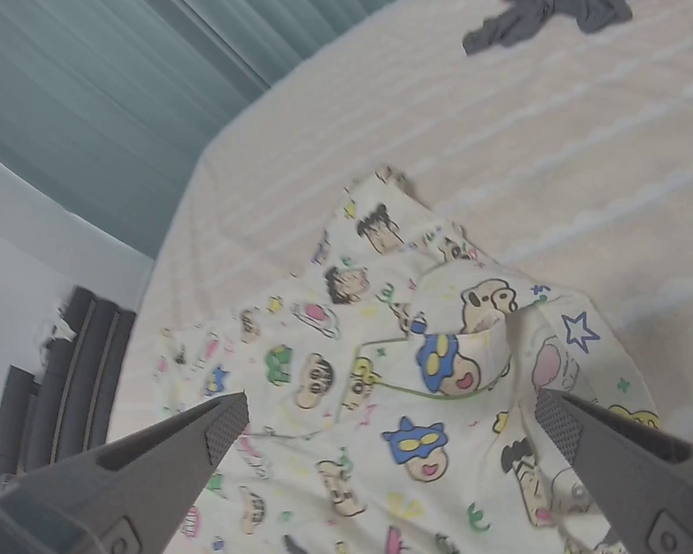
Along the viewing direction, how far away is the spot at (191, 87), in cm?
The spot at (191, 87) sits about 130.1 centimeters away.
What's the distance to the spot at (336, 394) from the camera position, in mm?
The depth is 268 millimeters.
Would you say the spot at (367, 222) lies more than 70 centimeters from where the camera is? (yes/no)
No.
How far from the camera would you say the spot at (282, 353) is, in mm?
It's 337 millimeters away.
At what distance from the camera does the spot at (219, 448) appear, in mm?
About 82 millimeters.
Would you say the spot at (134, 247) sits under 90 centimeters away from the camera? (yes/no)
No.
